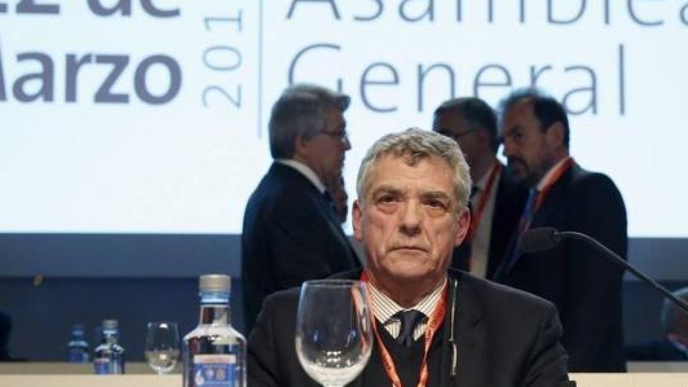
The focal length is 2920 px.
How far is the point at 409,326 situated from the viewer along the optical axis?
5898mm

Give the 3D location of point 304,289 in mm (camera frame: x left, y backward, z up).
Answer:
(60, -4407, -144)

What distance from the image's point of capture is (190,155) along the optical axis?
38.3 ft

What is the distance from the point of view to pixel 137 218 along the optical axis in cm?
1167

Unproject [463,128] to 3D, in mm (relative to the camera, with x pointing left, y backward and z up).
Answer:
(-452, -11024, 244)

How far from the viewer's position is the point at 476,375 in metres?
5.66

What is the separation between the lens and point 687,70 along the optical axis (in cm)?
1187

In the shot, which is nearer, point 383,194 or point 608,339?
point 383,194

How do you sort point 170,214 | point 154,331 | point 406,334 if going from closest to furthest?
point 406,334 → point 154,331 → point 170,214

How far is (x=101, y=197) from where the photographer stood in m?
11.6

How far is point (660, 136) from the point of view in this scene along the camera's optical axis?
465 inches

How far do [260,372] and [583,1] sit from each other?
21.1ft

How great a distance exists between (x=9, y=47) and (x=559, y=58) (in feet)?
7.26

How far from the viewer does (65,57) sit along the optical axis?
456 inches

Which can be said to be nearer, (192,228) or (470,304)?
(470,304)

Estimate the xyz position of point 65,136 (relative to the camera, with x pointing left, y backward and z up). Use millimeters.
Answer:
(1108, -11603, 226)

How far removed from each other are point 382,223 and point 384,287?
0.14 m

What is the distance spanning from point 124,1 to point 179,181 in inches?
29.7

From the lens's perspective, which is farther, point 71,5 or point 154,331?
point 71,5

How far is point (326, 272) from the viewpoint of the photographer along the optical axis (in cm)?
935

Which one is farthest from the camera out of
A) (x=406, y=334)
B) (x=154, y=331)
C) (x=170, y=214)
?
(x=170, y=214)

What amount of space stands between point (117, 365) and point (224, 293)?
193 inches

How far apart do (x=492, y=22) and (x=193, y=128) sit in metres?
1.30
